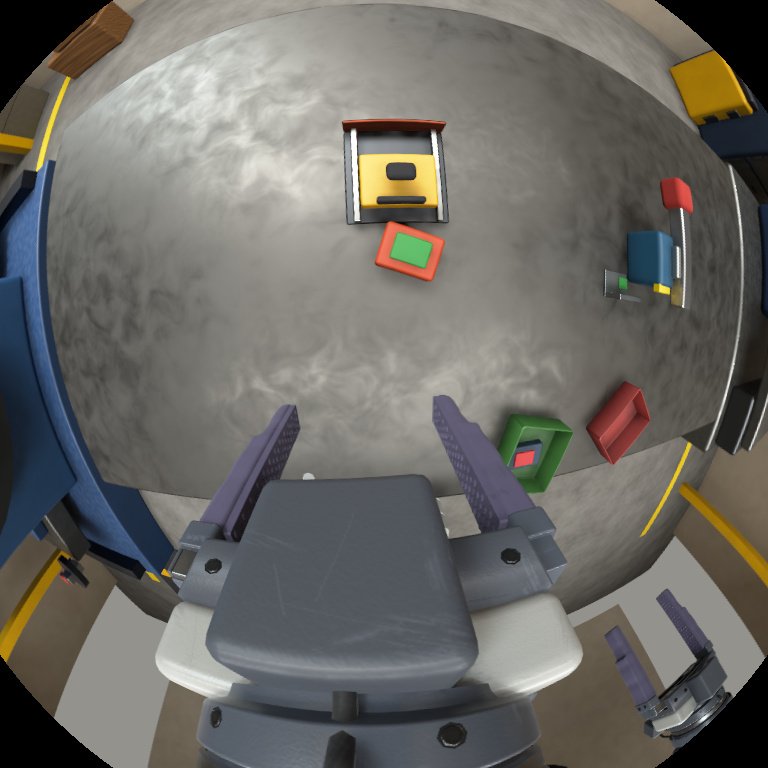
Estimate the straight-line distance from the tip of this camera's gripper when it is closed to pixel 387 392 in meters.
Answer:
0.257

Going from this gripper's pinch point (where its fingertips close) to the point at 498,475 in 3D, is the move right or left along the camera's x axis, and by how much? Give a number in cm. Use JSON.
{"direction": "right", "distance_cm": 5.2}

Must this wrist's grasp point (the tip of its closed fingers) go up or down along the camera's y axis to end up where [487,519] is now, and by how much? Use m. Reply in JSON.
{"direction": "down", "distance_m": 0.027}

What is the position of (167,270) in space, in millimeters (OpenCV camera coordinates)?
(-346, -181, 334)

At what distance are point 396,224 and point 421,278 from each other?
0.077 m

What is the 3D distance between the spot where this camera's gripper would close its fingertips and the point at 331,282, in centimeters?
25.9

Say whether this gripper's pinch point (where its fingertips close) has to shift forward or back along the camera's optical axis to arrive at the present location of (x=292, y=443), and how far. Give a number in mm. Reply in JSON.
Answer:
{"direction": "back", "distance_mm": 19}

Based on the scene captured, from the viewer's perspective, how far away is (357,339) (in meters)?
0.394

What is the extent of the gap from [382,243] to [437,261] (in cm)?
7.3

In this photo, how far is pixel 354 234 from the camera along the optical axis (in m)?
0.344

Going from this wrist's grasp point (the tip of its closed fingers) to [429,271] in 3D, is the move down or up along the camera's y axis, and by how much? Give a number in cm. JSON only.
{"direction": "up", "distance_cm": 15.9}

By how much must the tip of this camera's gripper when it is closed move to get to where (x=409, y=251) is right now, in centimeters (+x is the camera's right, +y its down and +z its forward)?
(4.2, -17.9, 15.2)

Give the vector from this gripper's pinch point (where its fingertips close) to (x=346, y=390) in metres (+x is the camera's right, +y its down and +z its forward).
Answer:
(-0.045, -0.008, 0.252)

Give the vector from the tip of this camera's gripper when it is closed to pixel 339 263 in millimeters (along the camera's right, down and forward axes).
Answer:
(-49, -180, 189)

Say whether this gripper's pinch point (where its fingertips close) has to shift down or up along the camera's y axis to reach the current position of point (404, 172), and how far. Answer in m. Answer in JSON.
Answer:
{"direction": "up", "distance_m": 0.260}

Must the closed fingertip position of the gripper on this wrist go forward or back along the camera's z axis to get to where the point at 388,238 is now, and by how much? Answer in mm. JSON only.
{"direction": "forward", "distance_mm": 151}

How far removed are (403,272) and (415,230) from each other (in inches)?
2.25

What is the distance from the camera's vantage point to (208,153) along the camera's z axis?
0.900 feet

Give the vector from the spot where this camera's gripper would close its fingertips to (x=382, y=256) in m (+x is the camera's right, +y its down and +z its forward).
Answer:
(0.009, -0.175, 0.158)

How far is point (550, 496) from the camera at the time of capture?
1700 mm
